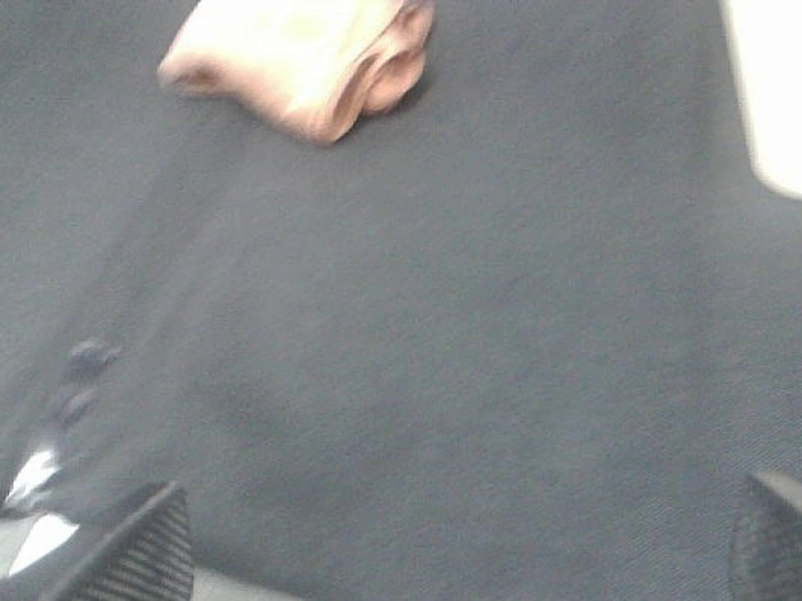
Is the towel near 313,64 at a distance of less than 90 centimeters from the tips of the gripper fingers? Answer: yep
